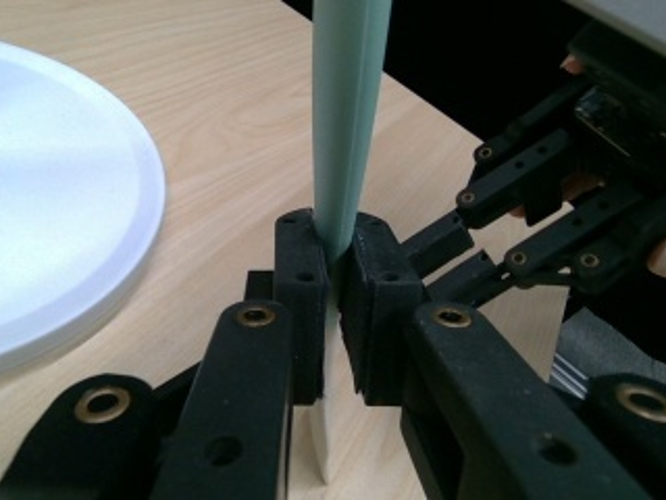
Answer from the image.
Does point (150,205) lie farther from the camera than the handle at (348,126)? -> Yes.
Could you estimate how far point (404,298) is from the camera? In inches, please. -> Looks like 3.3 in.
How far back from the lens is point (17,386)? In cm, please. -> Depth: 15.6 cm.
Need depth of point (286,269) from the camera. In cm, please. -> 8.6 cm.
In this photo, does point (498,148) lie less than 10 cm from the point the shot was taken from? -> No.
